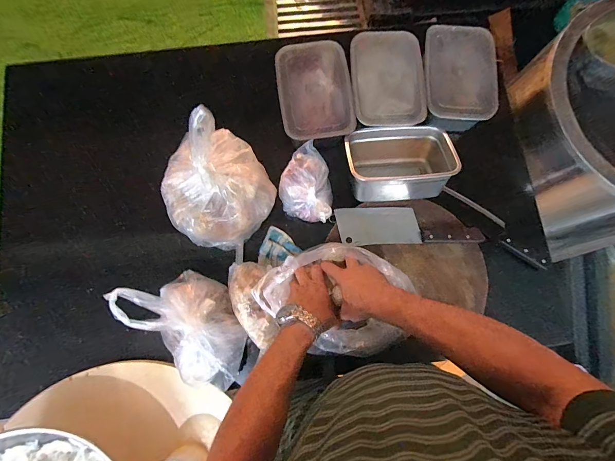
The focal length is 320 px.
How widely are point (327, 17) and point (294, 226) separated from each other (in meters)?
1.274

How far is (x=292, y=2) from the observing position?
5.244 ft

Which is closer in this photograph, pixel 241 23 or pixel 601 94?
pixel 601 94

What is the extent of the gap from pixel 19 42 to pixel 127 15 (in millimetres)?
533

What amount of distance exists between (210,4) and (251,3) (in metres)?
0.201

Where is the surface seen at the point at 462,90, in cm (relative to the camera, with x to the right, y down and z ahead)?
(32.4, -29.2, 66.6)

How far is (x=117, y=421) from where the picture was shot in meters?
0.615

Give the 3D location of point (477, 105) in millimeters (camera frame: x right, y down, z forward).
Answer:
(351, -257, 657)

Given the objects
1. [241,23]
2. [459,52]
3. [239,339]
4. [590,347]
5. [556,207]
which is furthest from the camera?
[241,23]

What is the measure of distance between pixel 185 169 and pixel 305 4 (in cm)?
142.2

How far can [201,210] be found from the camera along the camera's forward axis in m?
0.612

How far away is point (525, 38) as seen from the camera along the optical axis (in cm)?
157.1

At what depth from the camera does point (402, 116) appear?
2.179 ft

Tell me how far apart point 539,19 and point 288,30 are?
3.905 feet

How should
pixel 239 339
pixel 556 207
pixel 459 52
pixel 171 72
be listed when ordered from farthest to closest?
pixel 556 207
pixel 171 72
pixel 459 52
pixel 239 339

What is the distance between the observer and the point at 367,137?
672 millimetres

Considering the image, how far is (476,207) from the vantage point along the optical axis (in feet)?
2.328

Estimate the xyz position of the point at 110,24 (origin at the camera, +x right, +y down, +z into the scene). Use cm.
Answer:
(-94.8, -99.2, 153.4)

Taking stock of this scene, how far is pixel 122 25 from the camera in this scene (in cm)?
153.0

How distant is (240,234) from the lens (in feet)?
2.096

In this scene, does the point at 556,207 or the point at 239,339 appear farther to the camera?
the point at 556,207

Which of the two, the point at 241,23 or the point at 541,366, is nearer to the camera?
the point at 541,366

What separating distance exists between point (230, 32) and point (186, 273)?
1376 mm
